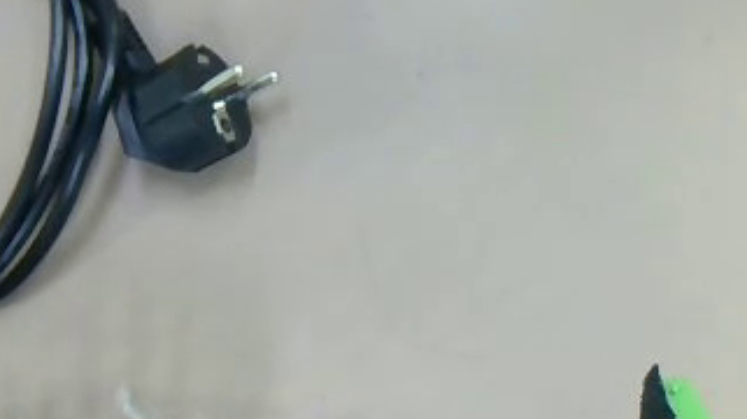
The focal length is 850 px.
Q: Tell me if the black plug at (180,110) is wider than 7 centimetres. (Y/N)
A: N.
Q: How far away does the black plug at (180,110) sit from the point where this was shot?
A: Somewhere near 25.3 centimetres.
